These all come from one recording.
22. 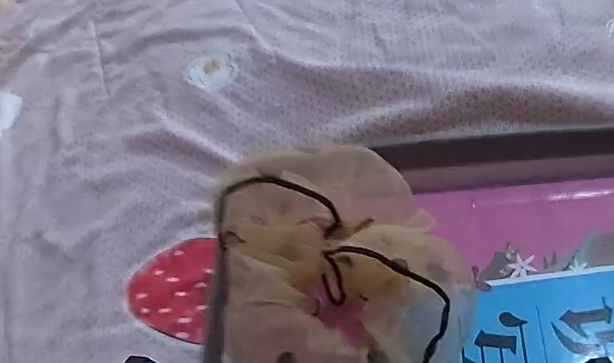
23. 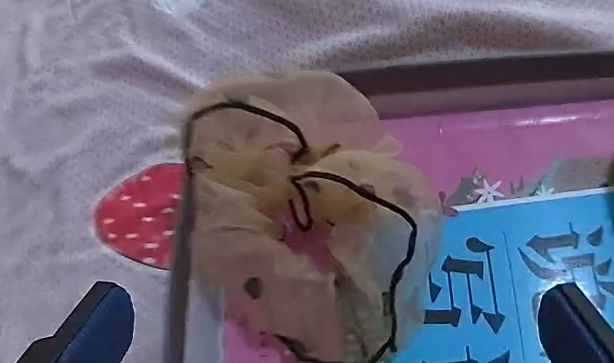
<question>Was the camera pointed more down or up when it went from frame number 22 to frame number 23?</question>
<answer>down</answer>
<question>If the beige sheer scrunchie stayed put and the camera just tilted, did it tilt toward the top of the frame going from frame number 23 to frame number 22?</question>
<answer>yes</answer>
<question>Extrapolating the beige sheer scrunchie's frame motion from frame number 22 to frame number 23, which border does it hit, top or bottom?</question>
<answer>top</answer>
